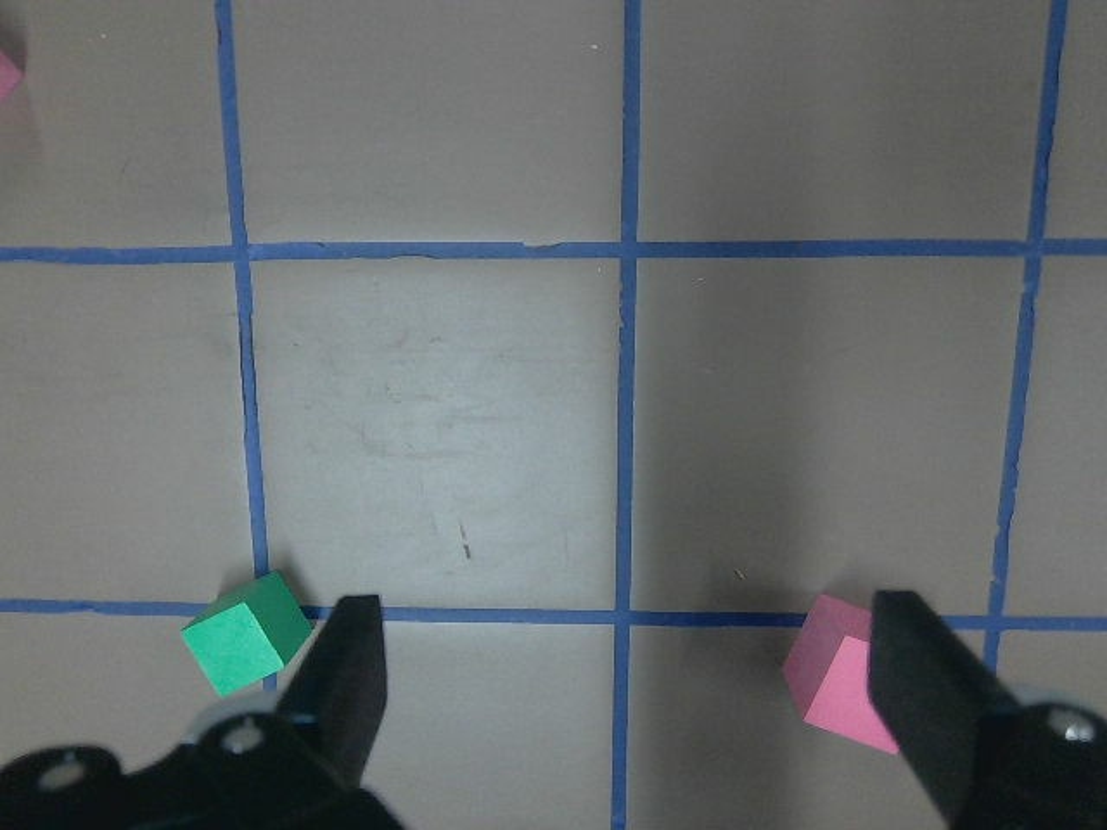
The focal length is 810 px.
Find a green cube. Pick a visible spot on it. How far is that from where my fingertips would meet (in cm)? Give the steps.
Where the fingertips would meet: pixel (625, 608), depth ≈ 15.9 cm
Green cube: pixel (248, 635), depth ≈ 49.6 cm
Ahead = object depth − fingertip depth = 49.6 − 15.9 = 33.7 cm
Right of the fingertips ≈ -20.7 cm
Down from the fingertips ≈ 9.9 cm
Distance = √(ahead² + right² + down²) = √(33.7² + (-20.7)² + 9.9²) = 40.8 cm
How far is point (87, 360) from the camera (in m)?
0.517
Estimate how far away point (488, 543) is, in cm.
52.9
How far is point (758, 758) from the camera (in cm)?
54.8
